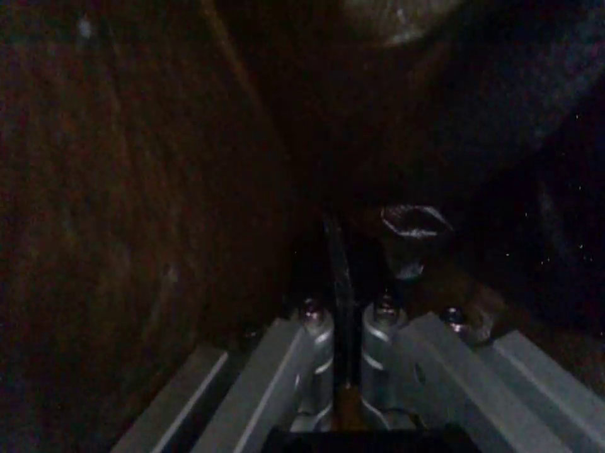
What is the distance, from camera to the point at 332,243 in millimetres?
124

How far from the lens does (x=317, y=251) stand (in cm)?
12.1
